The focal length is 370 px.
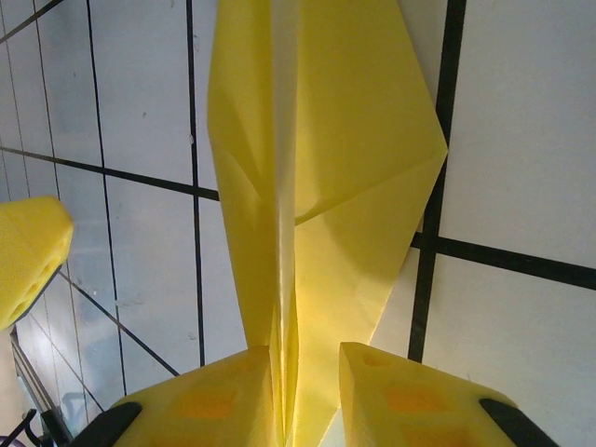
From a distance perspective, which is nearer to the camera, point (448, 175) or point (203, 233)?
point (448, 175)

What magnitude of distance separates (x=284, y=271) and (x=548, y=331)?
67mm

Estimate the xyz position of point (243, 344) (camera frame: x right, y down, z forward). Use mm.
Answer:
(-22, 46, 146)

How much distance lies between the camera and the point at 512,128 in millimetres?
71

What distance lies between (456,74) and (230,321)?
11.8cm

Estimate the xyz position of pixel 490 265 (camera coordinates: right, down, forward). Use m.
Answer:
(0.041, 0.008, 0.078)

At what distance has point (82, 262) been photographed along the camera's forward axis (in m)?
0.274

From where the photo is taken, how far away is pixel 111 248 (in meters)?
0.230

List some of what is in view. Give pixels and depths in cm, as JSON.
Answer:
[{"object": "paper plane", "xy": [317, 186], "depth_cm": 10.0}, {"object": "white gridded table", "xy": [521, 140], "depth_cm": 7.0}]

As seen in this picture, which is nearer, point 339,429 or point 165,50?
point 339,429

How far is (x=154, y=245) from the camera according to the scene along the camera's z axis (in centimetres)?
18.6

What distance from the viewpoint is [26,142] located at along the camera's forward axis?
33.2 cm

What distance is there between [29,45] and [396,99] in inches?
12.53

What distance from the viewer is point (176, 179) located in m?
0.161

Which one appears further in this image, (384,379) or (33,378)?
(33,378)

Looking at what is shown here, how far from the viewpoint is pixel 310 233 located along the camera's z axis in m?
0.104

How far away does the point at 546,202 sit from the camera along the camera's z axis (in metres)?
0.069

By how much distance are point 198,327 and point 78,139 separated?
0.158 meters
